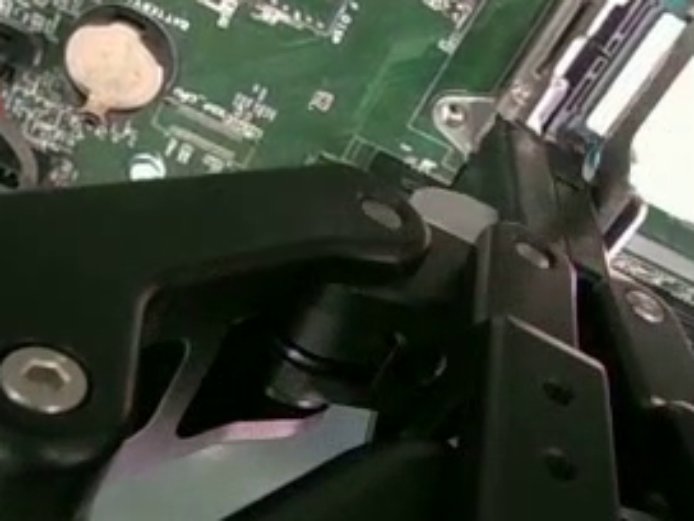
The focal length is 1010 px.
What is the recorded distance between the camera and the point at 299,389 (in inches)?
4.31

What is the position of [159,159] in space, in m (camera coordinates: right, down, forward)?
(-0.041, -0.022, 0.227)

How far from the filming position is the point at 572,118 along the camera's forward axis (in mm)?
203

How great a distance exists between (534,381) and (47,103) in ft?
0.53

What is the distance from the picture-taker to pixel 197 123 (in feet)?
0.73

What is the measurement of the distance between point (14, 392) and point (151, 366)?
0.085 feet

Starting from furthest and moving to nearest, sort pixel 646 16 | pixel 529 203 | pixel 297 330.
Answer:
pixel 646 16 > pixel 529 203 > pixel 297 330

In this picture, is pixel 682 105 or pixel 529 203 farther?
pixel 682 105

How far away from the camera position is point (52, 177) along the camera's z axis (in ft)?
0.77

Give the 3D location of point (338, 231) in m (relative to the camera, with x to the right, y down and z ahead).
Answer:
(-0.001, -0.003, 0.106)

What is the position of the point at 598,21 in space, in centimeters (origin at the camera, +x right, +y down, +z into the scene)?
(4.9, -4.6, 19.1)

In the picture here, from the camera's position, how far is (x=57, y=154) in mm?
231

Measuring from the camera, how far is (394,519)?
0.08m

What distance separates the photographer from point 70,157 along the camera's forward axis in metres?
0.23

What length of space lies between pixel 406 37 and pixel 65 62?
0.236ft

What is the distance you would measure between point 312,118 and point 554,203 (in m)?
0.09

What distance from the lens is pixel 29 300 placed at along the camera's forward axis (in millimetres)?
80

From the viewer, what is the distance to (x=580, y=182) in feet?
0.50

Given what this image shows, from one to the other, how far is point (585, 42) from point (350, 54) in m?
0.05

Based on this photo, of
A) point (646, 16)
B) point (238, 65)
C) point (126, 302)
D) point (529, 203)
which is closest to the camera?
point (126, 302)

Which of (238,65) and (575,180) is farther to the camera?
(238,65)

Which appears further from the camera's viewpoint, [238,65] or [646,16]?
[238,65]

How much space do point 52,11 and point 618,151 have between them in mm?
119
